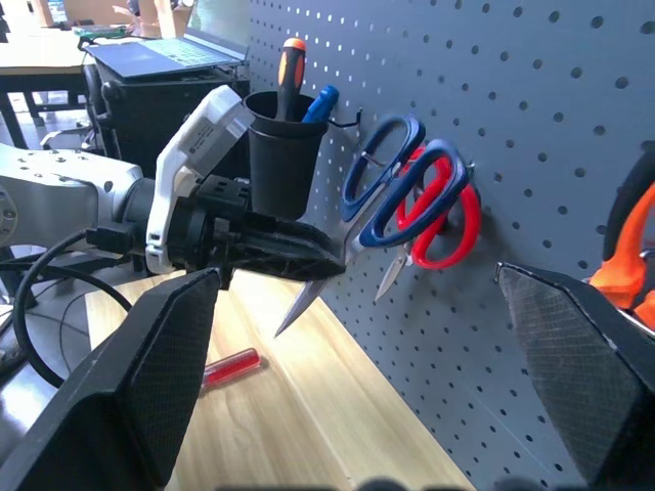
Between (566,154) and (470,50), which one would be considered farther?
(470,50)

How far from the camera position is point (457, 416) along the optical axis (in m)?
0.355

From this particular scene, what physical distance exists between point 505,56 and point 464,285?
16.3 centimetres

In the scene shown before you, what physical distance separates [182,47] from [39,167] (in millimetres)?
718

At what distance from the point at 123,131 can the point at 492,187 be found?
0.664m

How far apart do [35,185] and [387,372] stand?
36.4cm

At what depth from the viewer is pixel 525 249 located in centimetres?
26.0

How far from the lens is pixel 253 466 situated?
364 mm

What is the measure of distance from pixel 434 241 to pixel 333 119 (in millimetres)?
183

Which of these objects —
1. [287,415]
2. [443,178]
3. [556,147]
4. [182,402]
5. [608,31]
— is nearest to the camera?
[182,402]

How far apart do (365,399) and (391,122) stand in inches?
11.14

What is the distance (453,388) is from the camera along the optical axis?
0.352 meters

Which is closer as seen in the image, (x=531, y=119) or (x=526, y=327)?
(x=526, y=327)

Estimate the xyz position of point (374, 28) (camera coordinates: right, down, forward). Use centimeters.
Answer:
(4.3, -18.3, 33.8)

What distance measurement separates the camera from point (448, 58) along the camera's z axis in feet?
0.917

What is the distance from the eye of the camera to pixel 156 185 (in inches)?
9.05

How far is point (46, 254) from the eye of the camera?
23.6cm

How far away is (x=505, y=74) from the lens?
246 mm

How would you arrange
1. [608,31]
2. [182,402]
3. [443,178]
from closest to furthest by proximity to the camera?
[182,402]
[608,31]
[443,178]

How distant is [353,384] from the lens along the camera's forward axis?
445 millimetres

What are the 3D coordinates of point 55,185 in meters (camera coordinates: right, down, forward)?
(-0.155, -0.034, 0.231)

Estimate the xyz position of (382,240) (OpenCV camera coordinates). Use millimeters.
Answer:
(35, -2, 239)
